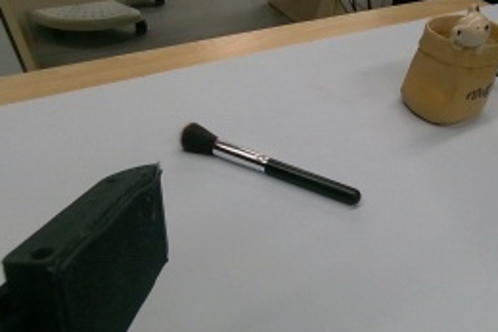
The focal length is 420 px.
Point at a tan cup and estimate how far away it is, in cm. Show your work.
Position in the image: (451, 77)
Edge pixels: (415, 54), (493, 83)
Span in pixels = sqrt((493 - 415)**2 + (83 - 54)**2) = 83 px
True span ~ 7.3 cm
Depth = focal length * true span / span in pixels = 420 * 7.3 / 83 = 36.9 cm
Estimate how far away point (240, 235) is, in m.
0.273
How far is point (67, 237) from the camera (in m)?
0.064
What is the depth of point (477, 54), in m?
0.340
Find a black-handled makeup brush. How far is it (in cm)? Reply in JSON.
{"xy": [200, 141], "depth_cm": 32.5}
